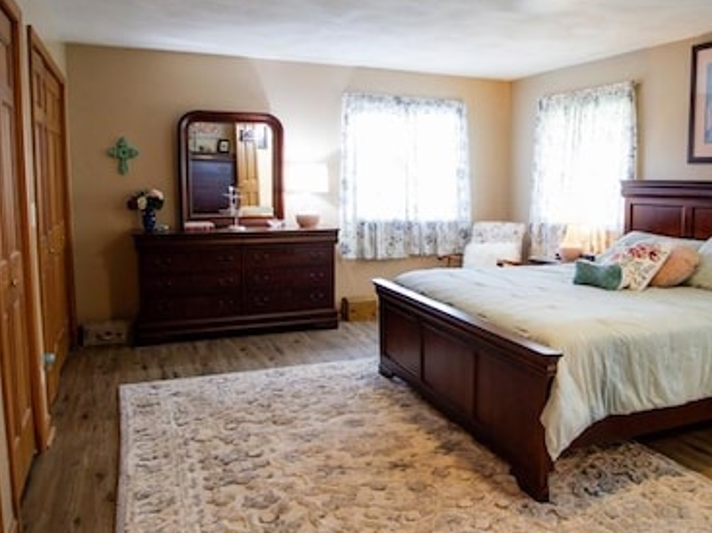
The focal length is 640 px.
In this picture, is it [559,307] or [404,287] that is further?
[404,287]

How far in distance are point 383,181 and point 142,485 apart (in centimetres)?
406

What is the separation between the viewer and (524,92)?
652 centimetres

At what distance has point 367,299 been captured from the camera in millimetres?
6383

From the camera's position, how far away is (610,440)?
2918mm

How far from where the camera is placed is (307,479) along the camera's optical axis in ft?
9.71

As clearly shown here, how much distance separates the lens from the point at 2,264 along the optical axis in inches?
105

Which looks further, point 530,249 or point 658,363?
point 530,249

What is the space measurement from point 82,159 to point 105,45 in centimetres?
96

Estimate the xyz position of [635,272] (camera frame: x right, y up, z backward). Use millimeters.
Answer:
(1731, -37, -3770)

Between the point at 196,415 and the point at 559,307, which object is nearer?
the point at 559,307

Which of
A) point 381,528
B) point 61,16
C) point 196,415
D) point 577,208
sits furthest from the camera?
point 577,208

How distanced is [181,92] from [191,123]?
0.89ft

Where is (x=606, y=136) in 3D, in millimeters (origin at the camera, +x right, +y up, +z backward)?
(2171, 1126, -5300)

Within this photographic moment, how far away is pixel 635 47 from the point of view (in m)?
4.89

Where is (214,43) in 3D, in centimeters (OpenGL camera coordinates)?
(-112, 180, -532)

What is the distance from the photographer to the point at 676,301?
133 inches

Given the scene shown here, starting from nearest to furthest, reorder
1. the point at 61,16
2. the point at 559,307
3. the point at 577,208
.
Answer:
the point at 559,307, the point at 61,16, the point at 577,208

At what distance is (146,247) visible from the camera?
214 inches

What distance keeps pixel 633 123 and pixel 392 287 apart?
2.56 meters

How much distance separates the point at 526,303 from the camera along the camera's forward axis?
10.8 feet

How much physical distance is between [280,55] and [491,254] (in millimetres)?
2739

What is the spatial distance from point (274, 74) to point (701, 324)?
438cm
